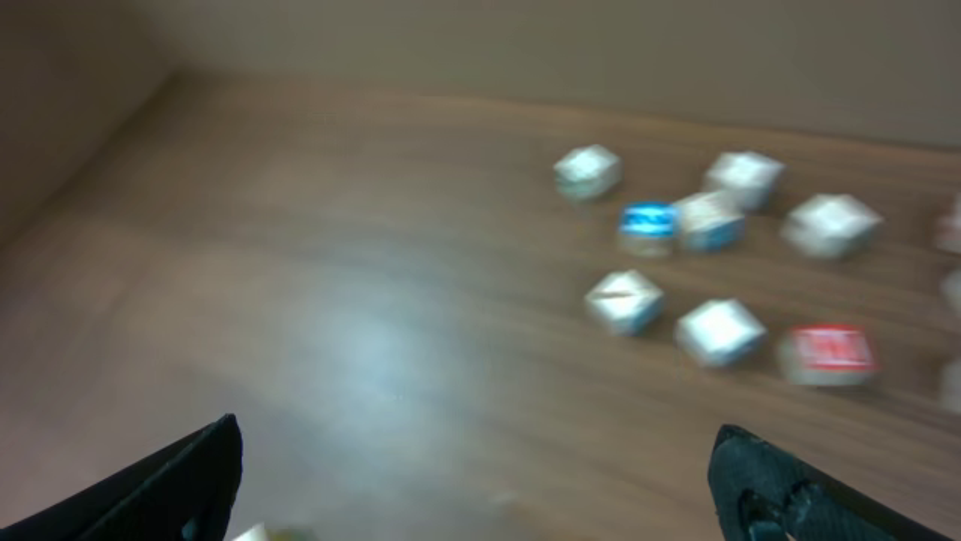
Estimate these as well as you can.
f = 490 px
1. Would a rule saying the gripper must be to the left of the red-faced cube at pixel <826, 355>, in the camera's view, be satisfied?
Yes
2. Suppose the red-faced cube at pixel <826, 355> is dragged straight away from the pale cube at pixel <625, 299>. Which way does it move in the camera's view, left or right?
Right
